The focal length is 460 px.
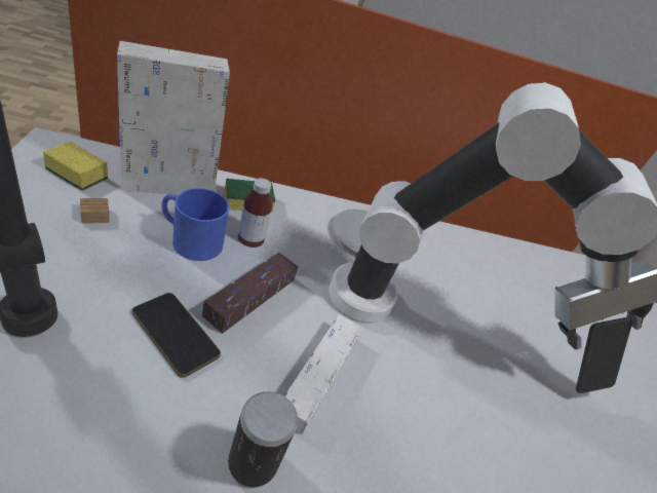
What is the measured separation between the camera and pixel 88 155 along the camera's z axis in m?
0.904

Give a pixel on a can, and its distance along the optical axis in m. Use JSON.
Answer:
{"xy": [262, 439], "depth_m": 0.498}

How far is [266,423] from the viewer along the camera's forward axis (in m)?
0.512

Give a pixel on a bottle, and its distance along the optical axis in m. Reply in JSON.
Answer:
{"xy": [256, 215], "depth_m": 0.841}

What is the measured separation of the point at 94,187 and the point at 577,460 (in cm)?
98.6

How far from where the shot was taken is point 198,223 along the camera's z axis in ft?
2.533

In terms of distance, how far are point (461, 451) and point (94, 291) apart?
0.618 metres

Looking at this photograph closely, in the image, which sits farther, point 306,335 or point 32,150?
point 32,150

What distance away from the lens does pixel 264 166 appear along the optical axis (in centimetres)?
131.5

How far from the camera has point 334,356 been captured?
711mm

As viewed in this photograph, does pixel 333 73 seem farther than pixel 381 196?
Yes

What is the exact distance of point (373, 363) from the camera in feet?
2.515

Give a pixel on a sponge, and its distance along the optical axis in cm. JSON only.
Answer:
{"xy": [75, 165], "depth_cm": 87.1}

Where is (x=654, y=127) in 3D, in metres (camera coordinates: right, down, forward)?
(0.867, -0.315, 1.219)

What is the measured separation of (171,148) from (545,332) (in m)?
0.831

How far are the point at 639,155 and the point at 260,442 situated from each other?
51.27 inches

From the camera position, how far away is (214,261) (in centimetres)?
84.0

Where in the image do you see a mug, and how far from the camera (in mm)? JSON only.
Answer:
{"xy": [196, 232], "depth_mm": 785}

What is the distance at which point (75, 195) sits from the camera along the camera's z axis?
0.870m

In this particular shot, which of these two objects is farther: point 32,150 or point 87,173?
point 32,150

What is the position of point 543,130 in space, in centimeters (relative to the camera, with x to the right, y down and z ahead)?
(25.9, -13.9, 55.3)
